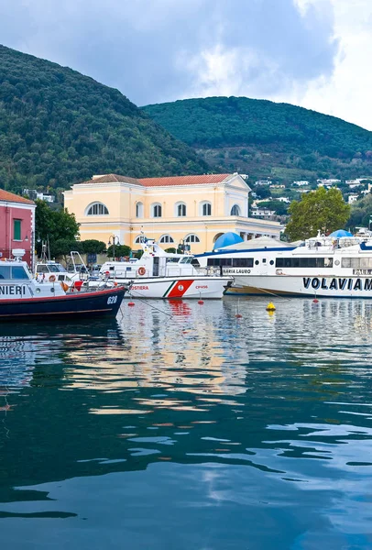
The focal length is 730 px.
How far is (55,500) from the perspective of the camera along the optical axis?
7.42 metres

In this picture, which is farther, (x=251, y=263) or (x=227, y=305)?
(x=251, y=263)

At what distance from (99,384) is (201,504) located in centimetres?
687

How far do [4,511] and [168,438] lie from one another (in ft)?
10.1

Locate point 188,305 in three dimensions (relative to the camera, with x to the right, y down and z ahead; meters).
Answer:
(0.12, 1.66, 39.56)

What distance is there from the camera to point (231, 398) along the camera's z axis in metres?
12.7

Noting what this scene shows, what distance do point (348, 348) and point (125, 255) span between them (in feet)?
184

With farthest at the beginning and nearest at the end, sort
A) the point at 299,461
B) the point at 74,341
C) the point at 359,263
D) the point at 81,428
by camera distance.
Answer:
1. the point at 359,263
2. the point at 74,341
3. the point at 81,428
4. the point at 299,461

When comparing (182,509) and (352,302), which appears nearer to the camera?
(182,509)

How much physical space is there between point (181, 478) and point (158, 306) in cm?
3067

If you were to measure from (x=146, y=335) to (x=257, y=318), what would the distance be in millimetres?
8683

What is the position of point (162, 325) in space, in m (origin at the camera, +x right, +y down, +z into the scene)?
(-0.86, 1.88, 27.08)

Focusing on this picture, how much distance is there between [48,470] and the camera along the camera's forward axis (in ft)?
27.7

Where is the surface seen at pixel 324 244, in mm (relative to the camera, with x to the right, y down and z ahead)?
(9770, -2160, 51625)

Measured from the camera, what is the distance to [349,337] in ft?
76.7

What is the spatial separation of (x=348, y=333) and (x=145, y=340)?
7.37 m

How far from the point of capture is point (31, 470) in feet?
27.6

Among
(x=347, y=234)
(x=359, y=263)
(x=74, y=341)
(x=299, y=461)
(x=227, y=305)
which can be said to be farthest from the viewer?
(x=347, y=234)

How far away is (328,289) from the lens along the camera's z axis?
4962cm

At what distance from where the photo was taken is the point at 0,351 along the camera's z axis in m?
18.9

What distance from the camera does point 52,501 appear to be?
7398 mm

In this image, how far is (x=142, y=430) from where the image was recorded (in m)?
10.3

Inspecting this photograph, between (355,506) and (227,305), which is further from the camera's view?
(227,305)
